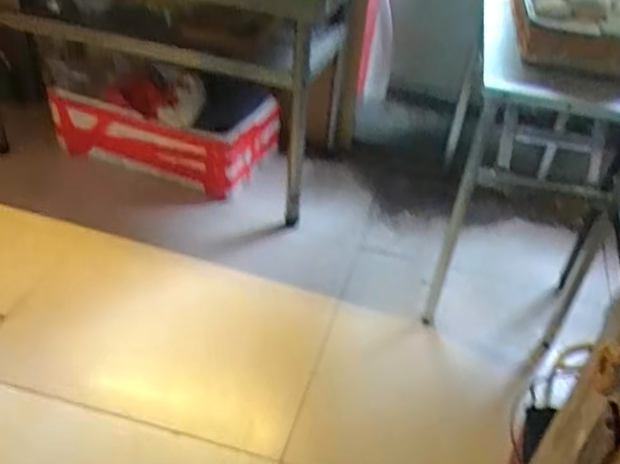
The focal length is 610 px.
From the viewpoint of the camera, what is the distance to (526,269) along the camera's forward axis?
6.670 feet

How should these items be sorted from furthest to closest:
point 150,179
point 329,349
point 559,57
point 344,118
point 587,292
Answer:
point 344,118
point 150,179
point 329,349
point 587,292
point 559,57

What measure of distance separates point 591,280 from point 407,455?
71.3 cm

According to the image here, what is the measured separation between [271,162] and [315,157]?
1.305 ft

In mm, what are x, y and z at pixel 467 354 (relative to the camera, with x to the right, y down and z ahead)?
(444, 345, 1706)

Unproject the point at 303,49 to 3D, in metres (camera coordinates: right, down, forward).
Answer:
(-0.017, -0.524, 1.767)

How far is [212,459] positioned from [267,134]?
43.92 inches

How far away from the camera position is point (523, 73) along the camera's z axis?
4.897 ft

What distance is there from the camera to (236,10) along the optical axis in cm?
143.0

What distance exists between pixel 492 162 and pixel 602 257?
16.76 inches

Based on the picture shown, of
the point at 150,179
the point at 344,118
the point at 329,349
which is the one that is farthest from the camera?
the point at 344,118

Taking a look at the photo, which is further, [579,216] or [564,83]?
[579,216]

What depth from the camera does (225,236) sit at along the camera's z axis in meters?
2.071

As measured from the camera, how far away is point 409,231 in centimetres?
211.0

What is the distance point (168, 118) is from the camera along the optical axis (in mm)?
1911

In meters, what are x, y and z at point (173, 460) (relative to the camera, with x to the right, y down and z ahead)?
(-0.300, 0.507, 1.384)

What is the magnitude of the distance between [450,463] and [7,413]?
1.023m

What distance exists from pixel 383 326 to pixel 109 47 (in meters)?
1.265

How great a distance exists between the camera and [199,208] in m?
2.108

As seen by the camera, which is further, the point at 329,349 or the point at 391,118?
the point at 391,118

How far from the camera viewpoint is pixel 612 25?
4.484 ft

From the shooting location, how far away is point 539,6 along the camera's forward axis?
1467 millimetres

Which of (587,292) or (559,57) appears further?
(587,292)
